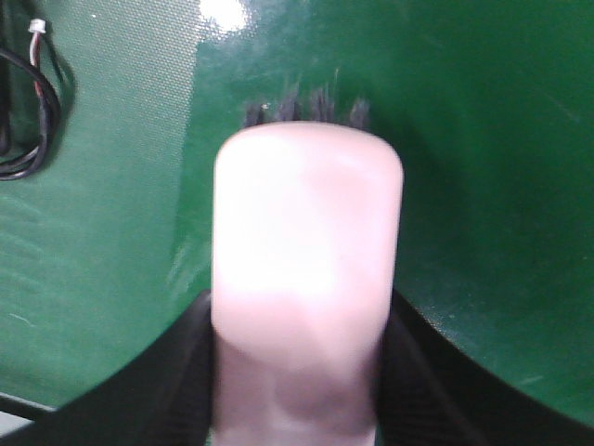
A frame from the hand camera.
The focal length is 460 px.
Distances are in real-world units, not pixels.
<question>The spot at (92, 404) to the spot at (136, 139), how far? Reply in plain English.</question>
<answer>I'd say 0.14 m.</answer>
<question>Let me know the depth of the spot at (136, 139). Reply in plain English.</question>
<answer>It's about 0.19 m away.</answer>
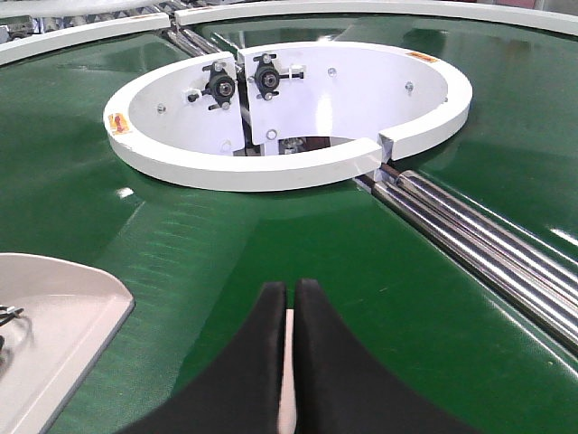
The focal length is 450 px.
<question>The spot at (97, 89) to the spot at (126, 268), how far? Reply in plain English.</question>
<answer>I'd say 0.62 m.</answer>
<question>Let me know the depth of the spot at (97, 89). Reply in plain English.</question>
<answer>It's about 0.96 m away.</answer>
